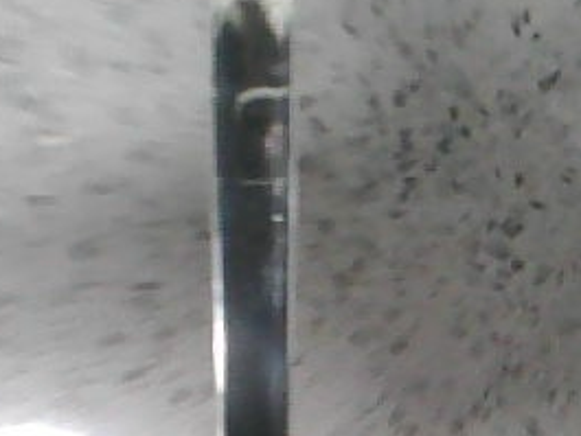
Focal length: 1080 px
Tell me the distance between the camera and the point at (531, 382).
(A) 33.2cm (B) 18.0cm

B

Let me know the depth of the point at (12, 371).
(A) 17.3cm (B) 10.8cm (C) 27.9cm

A

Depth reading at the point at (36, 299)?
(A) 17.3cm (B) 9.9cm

A

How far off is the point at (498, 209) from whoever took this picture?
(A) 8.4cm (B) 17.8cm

B

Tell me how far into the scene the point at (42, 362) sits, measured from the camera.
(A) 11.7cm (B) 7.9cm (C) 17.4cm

C

